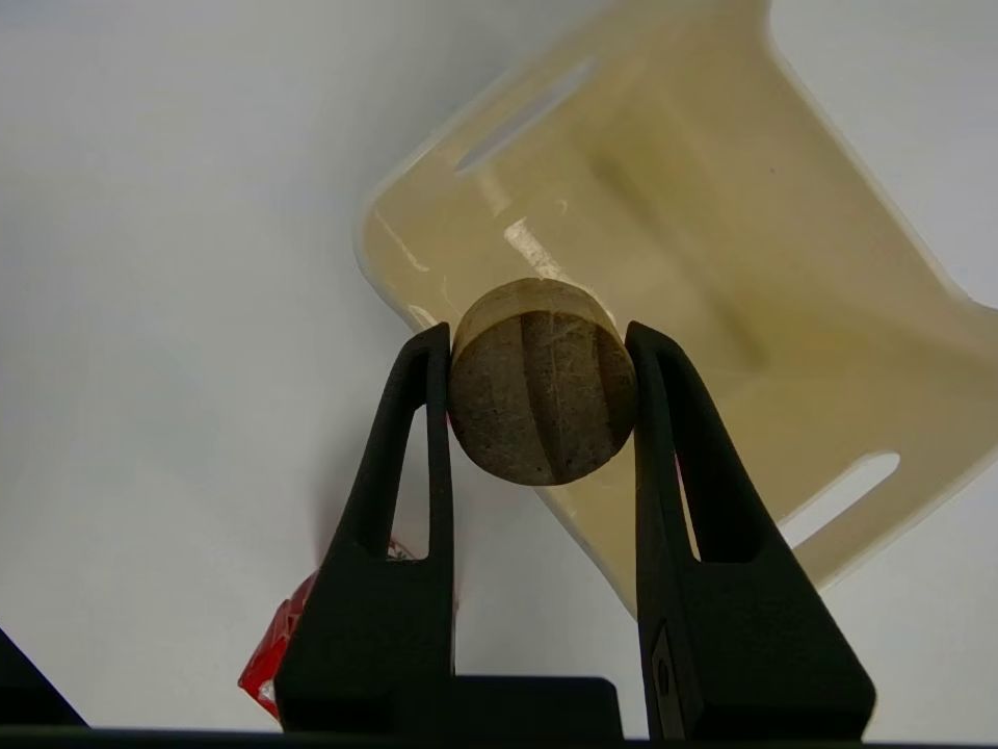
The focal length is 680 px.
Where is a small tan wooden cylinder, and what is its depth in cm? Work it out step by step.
Position in the image: (545, 396)
Edge pixels: (542, 279), (542, 485)
Size in the image = 485 - 279 = 206 px
True size: about 3.6 cm
Depth = focal length * true size / size in the image = 680 * 3.6 / 206 = 11.9 cm
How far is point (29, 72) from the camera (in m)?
0.258
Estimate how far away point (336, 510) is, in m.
0.262
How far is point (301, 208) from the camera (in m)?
0.257
